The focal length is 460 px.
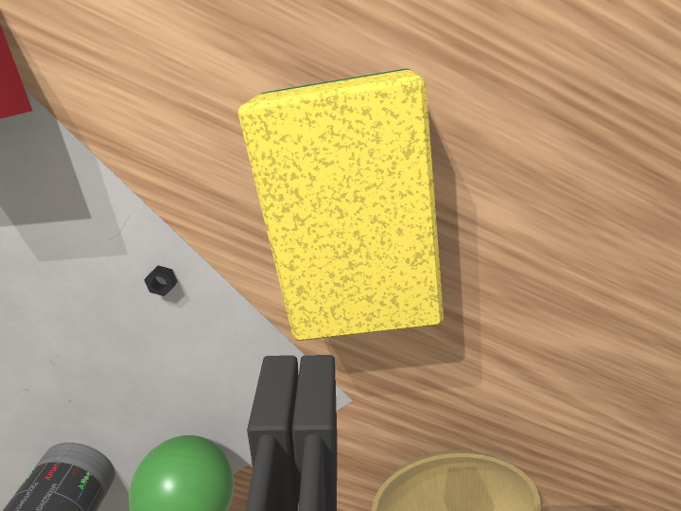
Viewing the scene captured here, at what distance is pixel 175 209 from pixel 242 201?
0.033 metres

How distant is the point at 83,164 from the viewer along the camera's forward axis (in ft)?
0.702

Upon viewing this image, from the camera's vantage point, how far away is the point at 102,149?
0.211 metres

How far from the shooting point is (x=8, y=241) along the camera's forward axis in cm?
23.3

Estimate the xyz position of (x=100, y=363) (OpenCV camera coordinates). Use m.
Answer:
(-0.136, 0.062, 0.264)

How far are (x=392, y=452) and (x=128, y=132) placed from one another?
0.232 m

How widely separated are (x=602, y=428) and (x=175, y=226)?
0.874 feet

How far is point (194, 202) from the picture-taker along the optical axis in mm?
221

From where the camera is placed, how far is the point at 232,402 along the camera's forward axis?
274 mm

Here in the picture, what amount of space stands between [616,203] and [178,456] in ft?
0.838

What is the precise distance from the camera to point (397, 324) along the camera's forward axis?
0.201m

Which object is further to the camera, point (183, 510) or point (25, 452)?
point (25, 452)

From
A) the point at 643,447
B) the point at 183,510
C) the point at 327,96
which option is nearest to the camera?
the point at 327,96

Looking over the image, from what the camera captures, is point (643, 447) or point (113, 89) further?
point (643, 447)

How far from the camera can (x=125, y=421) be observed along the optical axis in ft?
0.929

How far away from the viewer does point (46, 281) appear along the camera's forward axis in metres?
0.242

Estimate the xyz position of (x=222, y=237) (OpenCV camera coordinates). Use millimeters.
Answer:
(-58, -9, 229)
